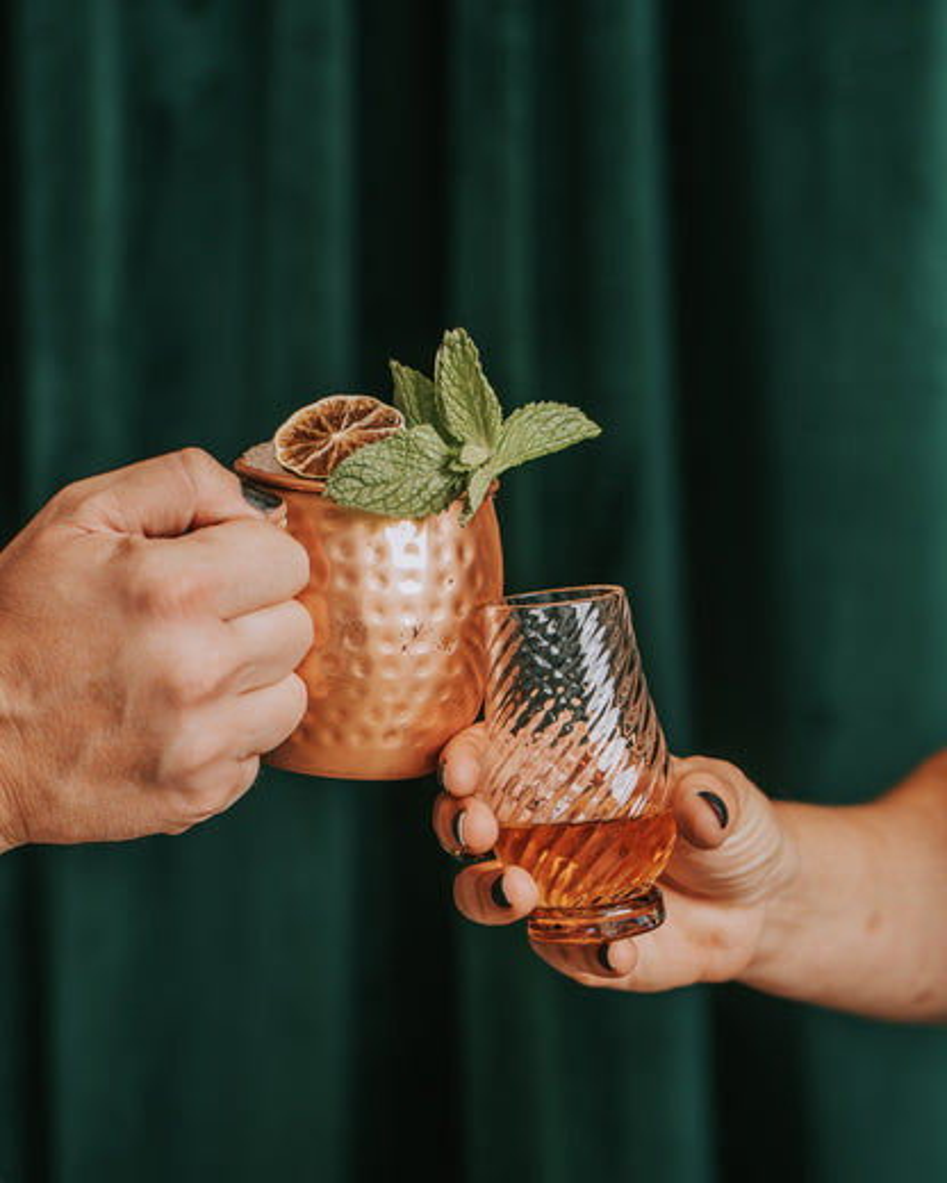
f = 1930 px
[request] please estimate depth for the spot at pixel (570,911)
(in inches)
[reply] around 25.4 inches
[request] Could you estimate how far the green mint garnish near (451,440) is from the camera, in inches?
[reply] around 24.9 inches
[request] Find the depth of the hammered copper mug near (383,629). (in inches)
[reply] around 24.7 inches
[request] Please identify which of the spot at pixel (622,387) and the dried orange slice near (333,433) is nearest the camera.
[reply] the dried orange slice near (333,433)
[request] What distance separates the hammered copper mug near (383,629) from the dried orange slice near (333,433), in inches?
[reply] around 2.7 inches
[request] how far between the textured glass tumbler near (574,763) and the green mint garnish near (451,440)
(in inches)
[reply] around 4.5 inches
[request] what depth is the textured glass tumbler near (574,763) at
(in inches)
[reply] around 24.9 inches
